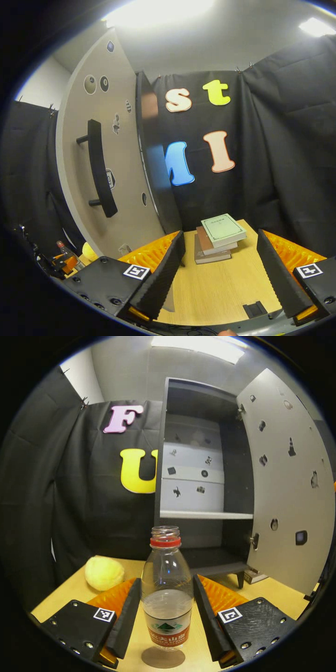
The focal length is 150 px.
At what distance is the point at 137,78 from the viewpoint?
489 mm

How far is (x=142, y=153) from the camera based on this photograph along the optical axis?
1.599 ft

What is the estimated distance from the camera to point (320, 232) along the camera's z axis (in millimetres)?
402

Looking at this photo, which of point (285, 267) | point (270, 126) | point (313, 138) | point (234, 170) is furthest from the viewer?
point (234, 170)

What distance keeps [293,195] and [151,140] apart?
79.7 cm

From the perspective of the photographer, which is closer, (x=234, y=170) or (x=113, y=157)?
(x=113, y=157)

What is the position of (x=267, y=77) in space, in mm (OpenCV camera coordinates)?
(566, -692, 640)

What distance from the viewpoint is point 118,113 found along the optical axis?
13.49 inches

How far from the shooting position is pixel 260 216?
2.729ft

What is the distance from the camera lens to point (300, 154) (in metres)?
0.53

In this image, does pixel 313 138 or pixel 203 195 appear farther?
pixel 203 195

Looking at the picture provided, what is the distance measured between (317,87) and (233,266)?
1047 millimetres

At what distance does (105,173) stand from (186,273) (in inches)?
24.36

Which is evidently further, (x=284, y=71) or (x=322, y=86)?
(x=284, y=71)

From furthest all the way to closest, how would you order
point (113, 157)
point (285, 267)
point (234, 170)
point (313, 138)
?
point (234, 170)
point (313, 138)
point (113, 157)
point (285, 267)

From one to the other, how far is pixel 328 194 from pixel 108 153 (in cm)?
87.6

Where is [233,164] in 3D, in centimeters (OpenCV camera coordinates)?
(42.7, -2.4, 91.0)

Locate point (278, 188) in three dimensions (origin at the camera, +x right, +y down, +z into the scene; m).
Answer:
(0.641, 0.141, 0.702)

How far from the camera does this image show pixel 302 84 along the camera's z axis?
1.352 ft

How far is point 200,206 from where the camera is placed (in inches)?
37.00

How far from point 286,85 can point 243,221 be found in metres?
1.01

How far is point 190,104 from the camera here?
0.98 m

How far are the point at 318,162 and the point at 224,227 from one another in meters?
0.60
